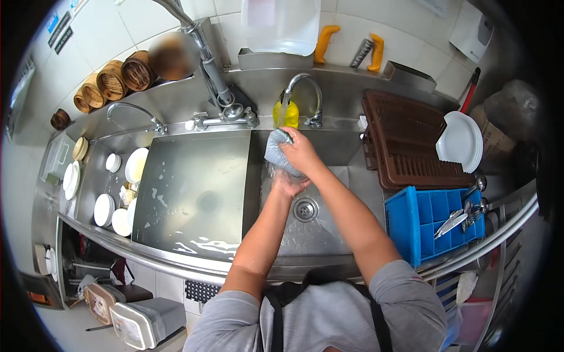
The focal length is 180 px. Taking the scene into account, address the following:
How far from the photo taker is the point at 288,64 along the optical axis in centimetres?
42.1

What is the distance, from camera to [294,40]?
0.320m

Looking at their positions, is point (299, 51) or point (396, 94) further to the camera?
point (396, 94)

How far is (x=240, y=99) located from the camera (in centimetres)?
51.9

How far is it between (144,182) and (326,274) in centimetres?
70.5

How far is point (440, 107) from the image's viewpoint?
0.412 meters

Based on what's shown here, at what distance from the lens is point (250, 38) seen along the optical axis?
319 mm

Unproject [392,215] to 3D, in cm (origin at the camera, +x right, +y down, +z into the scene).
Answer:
(34.2, 11.9, 43.6)

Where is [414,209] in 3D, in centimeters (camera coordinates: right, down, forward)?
(32.2, 8.1, 32.2)

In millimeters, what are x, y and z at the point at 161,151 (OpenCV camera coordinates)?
(-485, -100, 651)

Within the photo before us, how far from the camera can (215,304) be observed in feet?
0.686

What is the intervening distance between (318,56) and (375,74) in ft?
0.657

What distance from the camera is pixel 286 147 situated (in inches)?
14.08

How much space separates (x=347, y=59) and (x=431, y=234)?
55.5 centimetres

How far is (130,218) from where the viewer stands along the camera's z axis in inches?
24.69

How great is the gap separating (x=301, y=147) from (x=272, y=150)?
0.062 metres

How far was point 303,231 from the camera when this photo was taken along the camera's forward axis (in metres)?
0.763

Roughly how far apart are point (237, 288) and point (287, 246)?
0.508 meters

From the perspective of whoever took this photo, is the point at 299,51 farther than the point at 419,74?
No

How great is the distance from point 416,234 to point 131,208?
1058 millimetres
